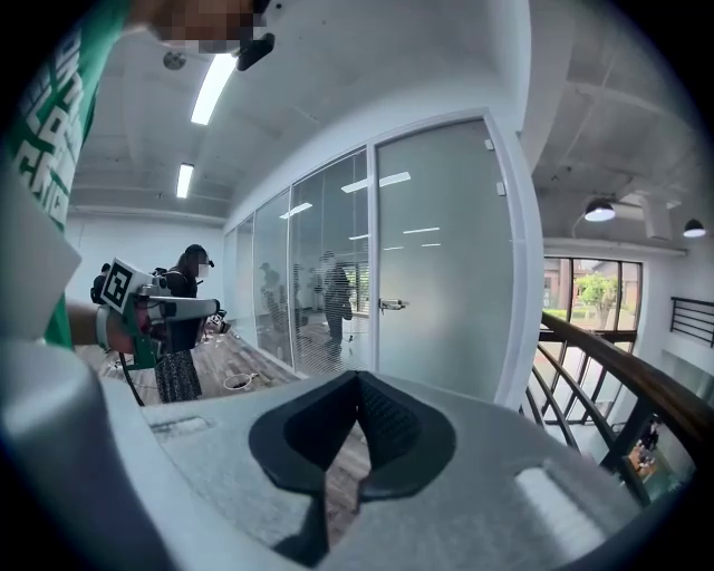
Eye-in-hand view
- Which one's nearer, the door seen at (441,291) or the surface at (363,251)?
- The door seen at (441,291)
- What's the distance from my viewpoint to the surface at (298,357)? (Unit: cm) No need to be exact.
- 173 cm
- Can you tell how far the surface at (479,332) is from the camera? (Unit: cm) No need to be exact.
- 82 cm
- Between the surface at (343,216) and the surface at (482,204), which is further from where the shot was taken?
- The surface at (343,216)
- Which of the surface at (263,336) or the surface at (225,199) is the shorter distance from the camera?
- The surface at (263,336)
